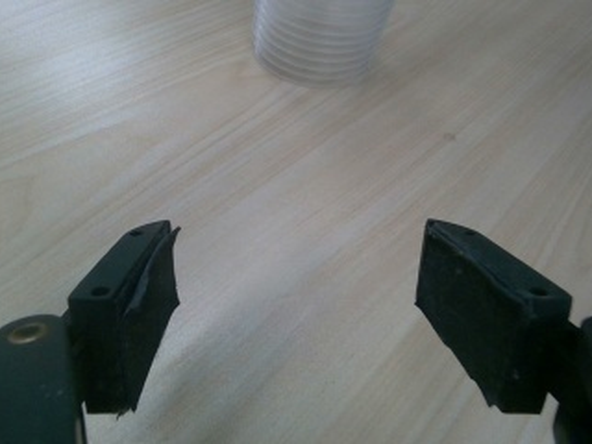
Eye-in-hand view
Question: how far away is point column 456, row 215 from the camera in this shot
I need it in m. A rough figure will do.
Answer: 0.18

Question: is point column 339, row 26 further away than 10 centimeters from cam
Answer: yep

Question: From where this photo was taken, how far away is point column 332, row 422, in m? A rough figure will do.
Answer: 0.13

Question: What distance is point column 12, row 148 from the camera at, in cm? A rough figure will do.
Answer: 16

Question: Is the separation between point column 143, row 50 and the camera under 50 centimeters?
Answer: yep

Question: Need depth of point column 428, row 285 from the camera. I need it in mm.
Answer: 99

